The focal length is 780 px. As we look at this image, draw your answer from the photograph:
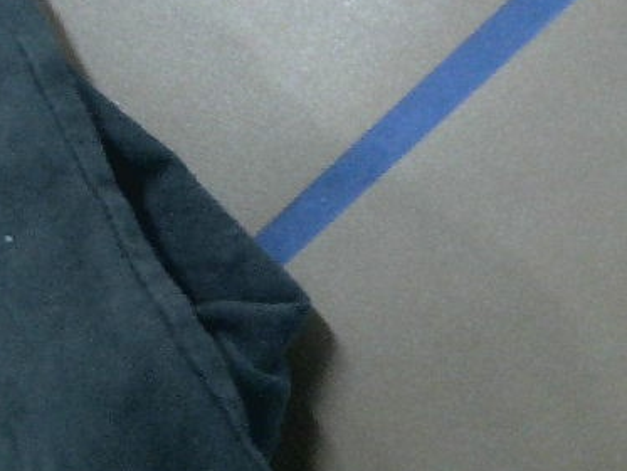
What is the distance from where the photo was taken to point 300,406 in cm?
17.6

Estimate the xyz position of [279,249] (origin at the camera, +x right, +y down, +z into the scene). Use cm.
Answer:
(-0.8, 0.3, 18.2)

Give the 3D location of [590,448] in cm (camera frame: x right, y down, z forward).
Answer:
(5.6, 4.3, 16.2)

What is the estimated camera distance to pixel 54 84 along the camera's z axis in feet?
0.58

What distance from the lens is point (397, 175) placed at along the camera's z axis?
17.7cm

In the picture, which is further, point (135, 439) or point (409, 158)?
point (409, 158)

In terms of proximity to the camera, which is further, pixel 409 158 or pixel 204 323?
pixel 409 158

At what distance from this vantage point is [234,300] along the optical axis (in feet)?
0.54

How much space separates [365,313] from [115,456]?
6.2cm

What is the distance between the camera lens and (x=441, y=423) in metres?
0.17

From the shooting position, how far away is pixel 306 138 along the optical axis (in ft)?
0.60

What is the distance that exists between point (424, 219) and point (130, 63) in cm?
8.5

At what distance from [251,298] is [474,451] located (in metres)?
0.06

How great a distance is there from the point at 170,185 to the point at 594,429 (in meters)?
0.10

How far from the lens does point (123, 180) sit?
17.6 cm

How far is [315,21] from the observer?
0.614ft

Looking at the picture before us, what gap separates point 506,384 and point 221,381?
6.1 cm

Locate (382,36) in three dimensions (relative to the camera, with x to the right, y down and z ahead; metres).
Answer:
(0.016, -0.046, 0.183)

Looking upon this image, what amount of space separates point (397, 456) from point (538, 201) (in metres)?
0.06

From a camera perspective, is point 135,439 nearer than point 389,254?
Yes

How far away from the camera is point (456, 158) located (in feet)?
0.57
